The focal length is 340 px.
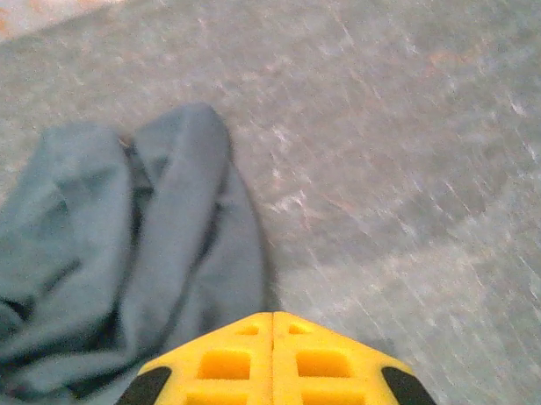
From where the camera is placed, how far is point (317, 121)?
0.303 m

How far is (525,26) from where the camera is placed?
0.943ft

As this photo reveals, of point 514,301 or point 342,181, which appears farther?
point 342,181

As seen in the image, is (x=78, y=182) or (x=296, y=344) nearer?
(x=296, y=344)

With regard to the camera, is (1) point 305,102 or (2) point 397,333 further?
(1) point 305,102

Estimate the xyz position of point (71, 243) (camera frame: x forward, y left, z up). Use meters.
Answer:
(0.287, 0.166, -0.034)

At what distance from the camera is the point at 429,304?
0.220 m

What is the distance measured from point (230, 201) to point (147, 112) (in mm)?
156

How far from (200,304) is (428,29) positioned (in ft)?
1.025

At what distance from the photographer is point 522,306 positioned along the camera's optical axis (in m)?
0.206

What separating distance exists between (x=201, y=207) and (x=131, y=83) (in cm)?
21.0

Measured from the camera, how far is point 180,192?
283 mm

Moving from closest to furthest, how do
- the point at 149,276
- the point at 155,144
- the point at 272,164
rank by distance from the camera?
the point at 149,276
the point at 272,164
the point at 155,144

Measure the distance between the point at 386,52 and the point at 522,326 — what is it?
246 mm

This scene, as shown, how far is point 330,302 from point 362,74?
0.675 ft

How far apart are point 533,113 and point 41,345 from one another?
1.257ft

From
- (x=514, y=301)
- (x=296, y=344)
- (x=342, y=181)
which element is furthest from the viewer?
(x=342, y=181)

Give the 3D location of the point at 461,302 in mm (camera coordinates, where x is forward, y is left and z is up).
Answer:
(216, -122, -64)

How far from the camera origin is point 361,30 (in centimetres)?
33.5

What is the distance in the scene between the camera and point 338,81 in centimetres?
31.6

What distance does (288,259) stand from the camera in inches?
10.15

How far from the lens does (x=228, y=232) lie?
27.6cm

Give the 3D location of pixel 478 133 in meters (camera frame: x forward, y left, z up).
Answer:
(0.259, -0.159, 0.053)
